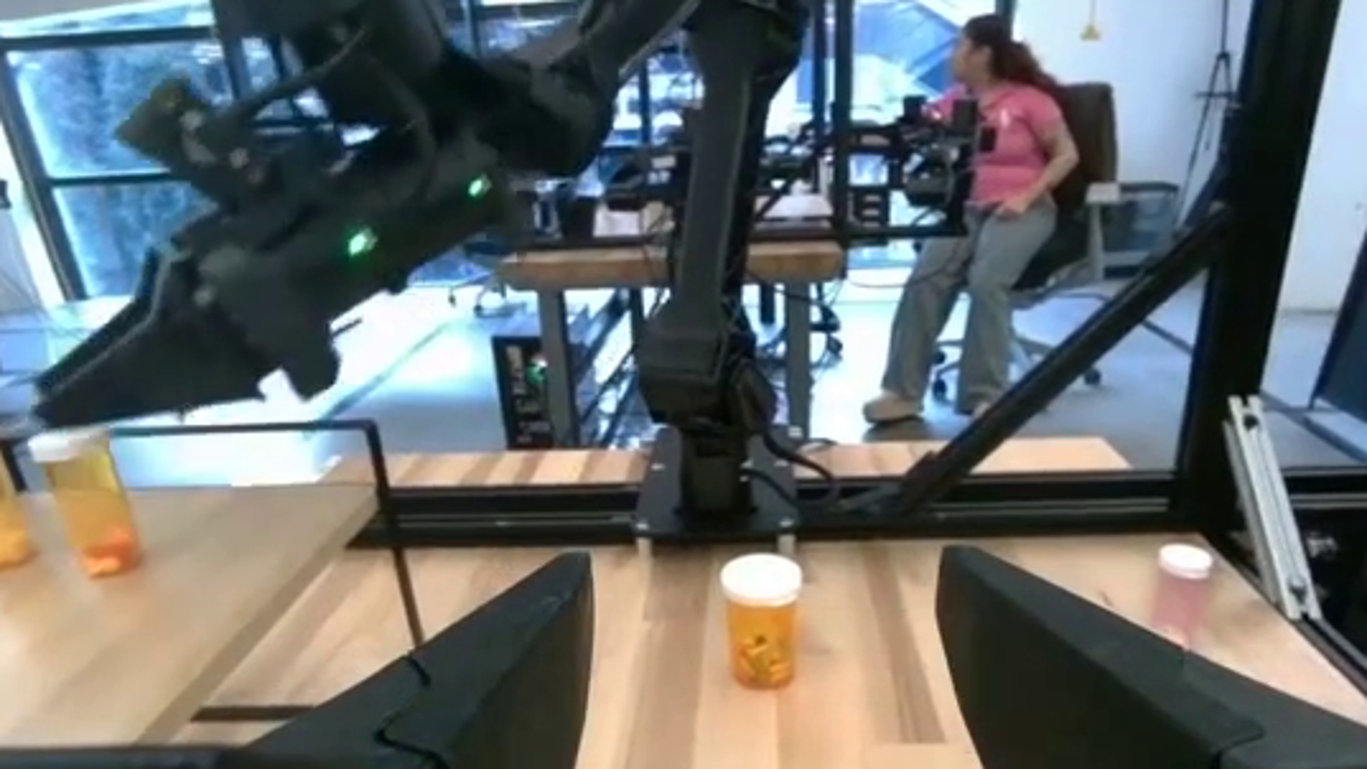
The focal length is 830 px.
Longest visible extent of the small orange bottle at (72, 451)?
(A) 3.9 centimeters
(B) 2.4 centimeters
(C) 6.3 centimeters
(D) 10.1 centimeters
C
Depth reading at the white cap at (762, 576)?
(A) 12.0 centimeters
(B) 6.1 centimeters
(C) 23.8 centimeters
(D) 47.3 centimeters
D
